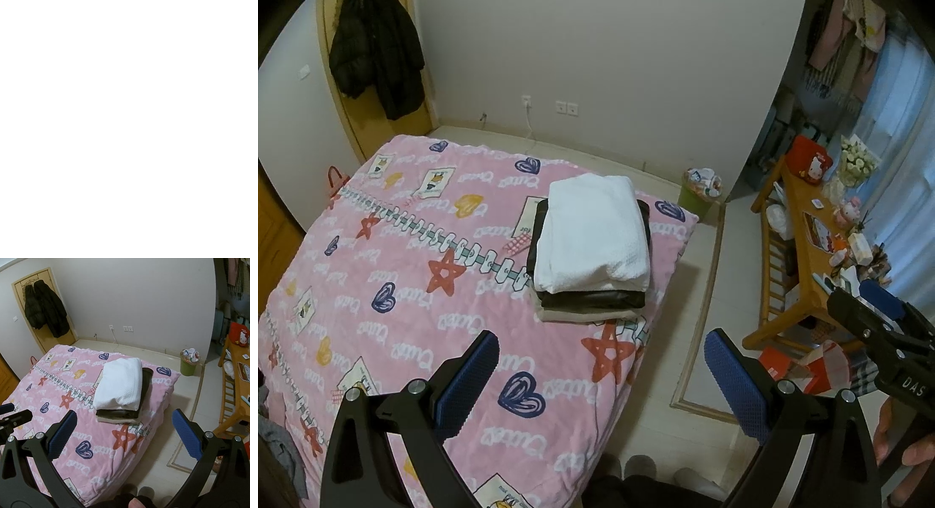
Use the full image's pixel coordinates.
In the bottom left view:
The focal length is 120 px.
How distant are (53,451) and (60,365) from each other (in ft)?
4.104

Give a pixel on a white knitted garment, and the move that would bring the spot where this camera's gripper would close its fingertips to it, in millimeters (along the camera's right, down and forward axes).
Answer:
[122,385], offset (-12, -20, 481)

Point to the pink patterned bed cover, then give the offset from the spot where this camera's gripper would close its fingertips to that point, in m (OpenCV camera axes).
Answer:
(90, 450), offset (-0.186, 0.333, 0.417)

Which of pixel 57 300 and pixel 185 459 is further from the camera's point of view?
pixel 57 300

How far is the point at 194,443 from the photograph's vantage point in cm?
6.7

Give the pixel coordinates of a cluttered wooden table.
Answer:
[240,392]

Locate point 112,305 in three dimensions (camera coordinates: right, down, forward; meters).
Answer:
(-0.188, -1.173, 1.531)

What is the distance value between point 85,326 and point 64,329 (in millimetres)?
520

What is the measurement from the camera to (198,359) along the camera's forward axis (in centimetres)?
112.7

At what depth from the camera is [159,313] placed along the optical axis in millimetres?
1295

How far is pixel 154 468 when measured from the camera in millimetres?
803

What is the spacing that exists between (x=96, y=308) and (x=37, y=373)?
1404 mm

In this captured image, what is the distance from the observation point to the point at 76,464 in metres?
0.492

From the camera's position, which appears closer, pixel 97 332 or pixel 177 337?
pixel 177 337

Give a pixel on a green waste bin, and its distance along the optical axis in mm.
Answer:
(189,366), 1238 mm

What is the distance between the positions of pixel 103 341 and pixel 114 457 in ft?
7.309

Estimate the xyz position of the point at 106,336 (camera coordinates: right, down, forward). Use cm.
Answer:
(-34.7, -88.5, 216.6)

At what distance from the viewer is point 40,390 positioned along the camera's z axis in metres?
0.937

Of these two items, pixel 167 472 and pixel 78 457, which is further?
pixel 167 472

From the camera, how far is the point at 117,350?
6.815 feet

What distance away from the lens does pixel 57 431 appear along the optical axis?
76 mm
